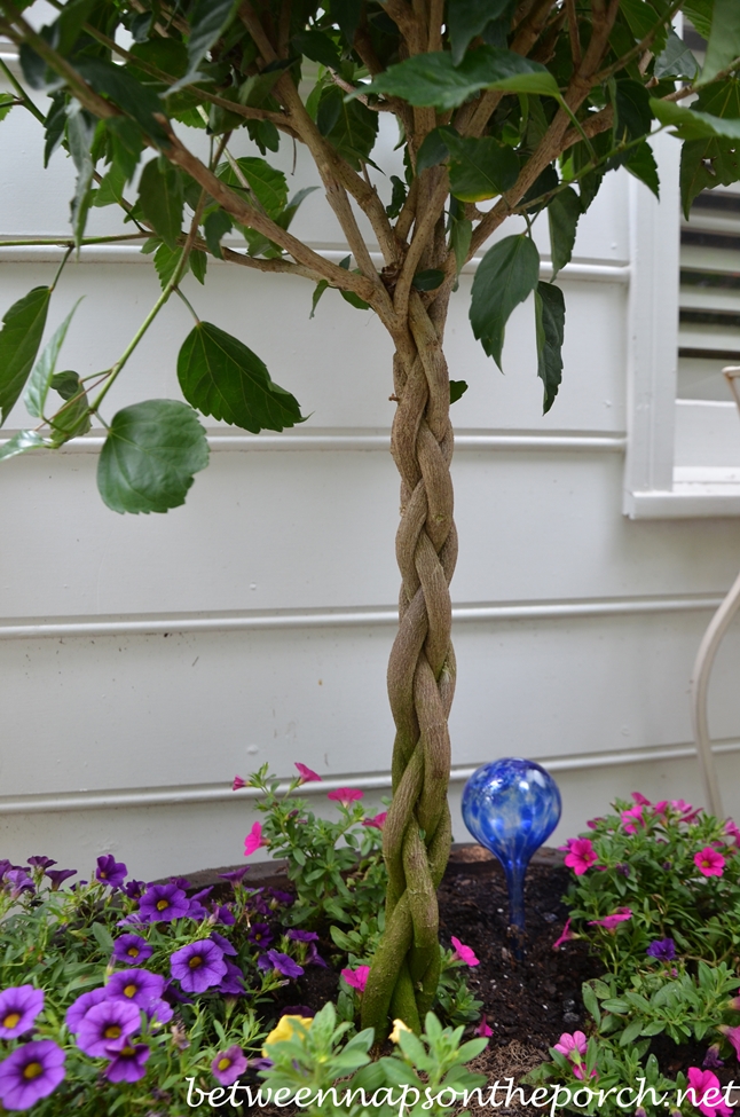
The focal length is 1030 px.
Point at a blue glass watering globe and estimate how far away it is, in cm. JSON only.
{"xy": [511, 824], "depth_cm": 95.9}
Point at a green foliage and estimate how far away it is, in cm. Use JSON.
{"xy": [151, 456], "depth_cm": 61.7}
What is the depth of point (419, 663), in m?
0.75
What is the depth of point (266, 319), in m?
1.17
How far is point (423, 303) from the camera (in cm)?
73.8
